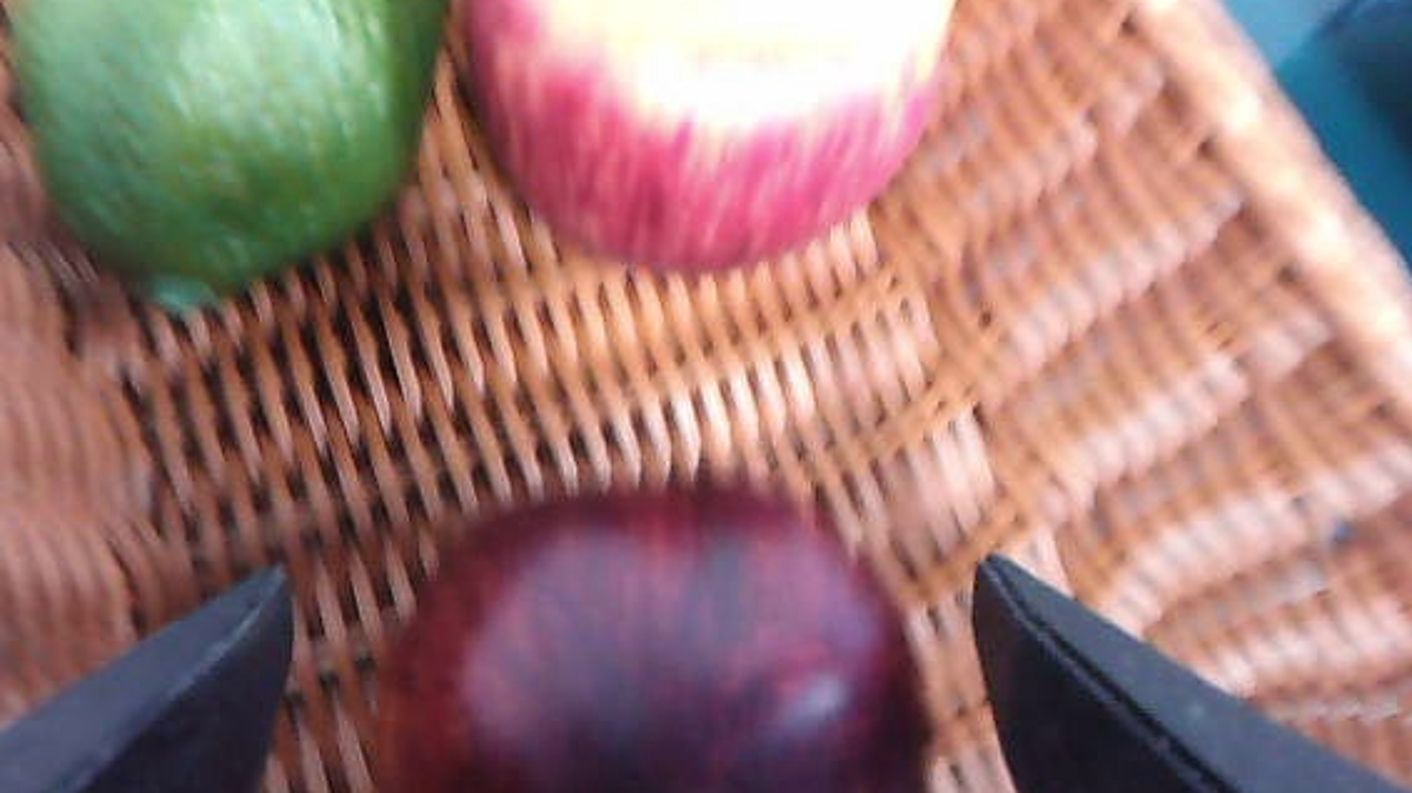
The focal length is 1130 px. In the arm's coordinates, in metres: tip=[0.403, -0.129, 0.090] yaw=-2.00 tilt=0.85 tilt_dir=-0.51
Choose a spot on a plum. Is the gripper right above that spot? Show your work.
Plum: pixel (657, 706)
Spot straight below the gripper: (646, 595)
Offset right in the picture ≈ 0.000 m
Offset up in the picture ≈ -0.013 m
Picture right, in the arm's axes = (cos(yaw), sin(yaw)) = (cos(-2.00), sin(-2.00)) = (-0.416, -0.909)
Picture up, in the arm's axes = (-sin(yaw), cos(yaw)) = (0.909, -0.416)
Move = offset right · picture right + offset up · picture up = 0.000 · (-0.416, -0.909) + (-0.013) · (0.909, -0.416) = (-0.012, 0.005) m
Target = tip + move = (0.403, -0.129) + (-0.012, 0.005) = (0.391, -0.124) m
Length of the move = √((-0.012)² + 0.005²) = 0.013 m
Lined up (within 0.02 m)? 0.013 < 0.02, so yes
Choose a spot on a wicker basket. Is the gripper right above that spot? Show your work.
Wicker basket: pixel (1116, 347)
Spot straight below the gripper: (646, 595)
Offset right in the picture ≈ 0.074 m
Offset up in the picture ≈ 0.046 m
Picture right, in the arm's axes = (cos(yaw), sin(yaw)) = (cos(-2.00), sin(-2.00)) = (-0.416, -0.909)
Picture up, in the arm's axes = (-sin(yaw), cos(yaw)) = (0.909, -0.416)
Move = offset right · picture right + offset up · picture up = 0.074 · (-0.416, -0.909) + 0.046 · (0.909, -0.416) = (0.011, -0.086) m
Target = tip + move = (0.403, -0.129) + (0.011, -0.086) = (0.414, -0.215) m
Length of the move = √(0.011² + (-0.086)²) = 0.087 m
Lined up (within 0.02 m)? 0.087 ≥ 0.02, so no
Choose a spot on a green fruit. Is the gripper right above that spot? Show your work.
Green fruit: pixel (235, 13)
Spot straight below the gripper: (646, 595)
Offset right in the picture ≈ -0.053 m
Offset up in the picture ≈ 0.072 m
Picture right, in the arm's axes = (cos(yaw), sin(yaw)) = (cos(-2.00), sin(-2.00)) = (-0.416, -0.909)
Picture up, in the arm's axes = (-sin(yaw), cos(yaw)) = (0.909, -0.416)
Move = offset right · picture right + offset up · picture up = -0.053 · (-0.416, -0.909) + 0.072 · (0.909, -0.416) = (0.087, 0.018) m
Target = tip + move = (0.403, -0.129) + (0.087, 0.018) = (0.490, -0.111) m
Length of the move = √(0.087² + 0.018²) = 0.089 m
Lined up (within 0.02 m)? 0.089 ≥ 0.02, so no
